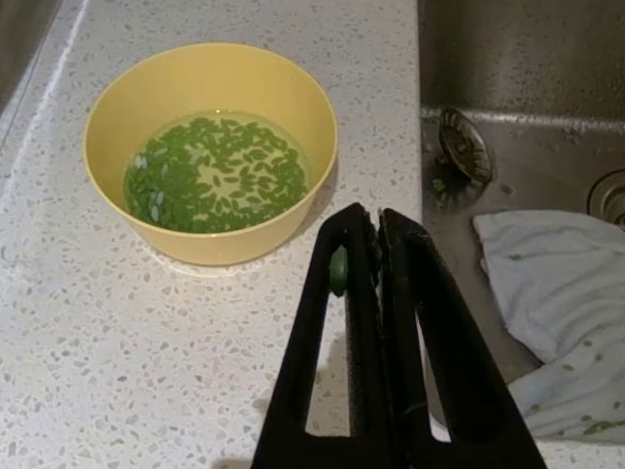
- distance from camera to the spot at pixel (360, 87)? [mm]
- Its depth is about 376 mm.
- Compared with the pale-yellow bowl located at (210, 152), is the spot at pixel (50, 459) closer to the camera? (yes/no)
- yes
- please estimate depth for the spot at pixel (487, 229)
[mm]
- 495 mm, roughly.
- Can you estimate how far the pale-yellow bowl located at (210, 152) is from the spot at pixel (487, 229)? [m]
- roughly 0.241 m
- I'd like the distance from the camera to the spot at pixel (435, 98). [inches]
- The depth is 21.8 in.
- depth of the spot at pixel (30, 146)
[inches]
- About 13.8 in from the camera.
